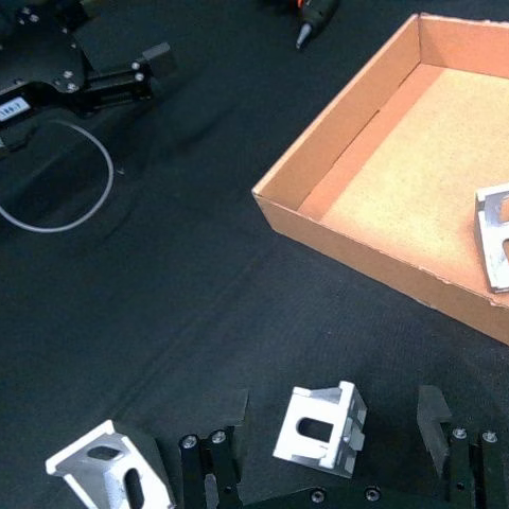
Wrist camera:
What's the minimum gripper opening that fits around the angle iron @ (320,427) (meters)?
Somewhere near 0.041 meters.
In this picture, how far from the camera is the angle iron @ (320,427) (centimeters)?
Somewhere near 21.2 centimeters.
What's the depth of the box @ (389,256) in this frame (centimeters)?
Estimated at 21.3 centimeters.
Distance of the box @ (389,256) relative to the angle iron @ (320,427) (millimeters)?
It's about 94 millimeters.
